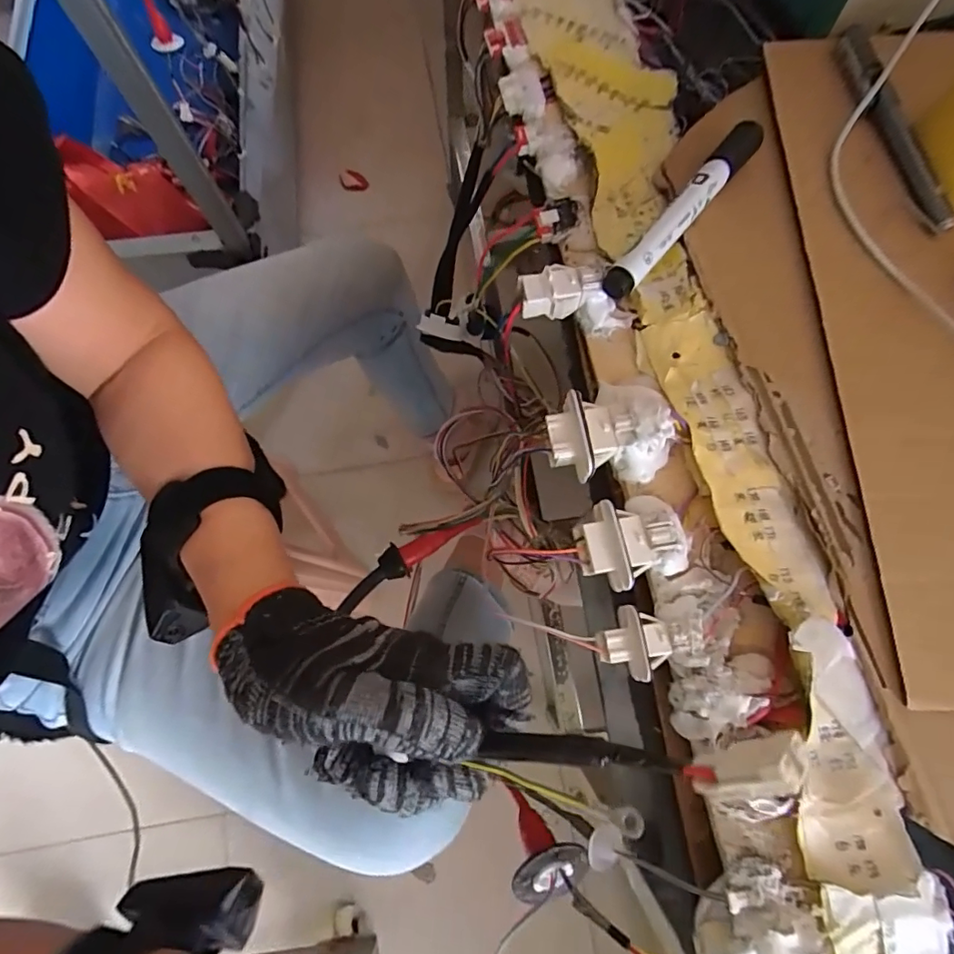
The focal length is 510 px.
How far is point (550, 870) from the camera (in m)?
0.239
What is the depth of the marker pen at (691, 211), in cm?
27.3
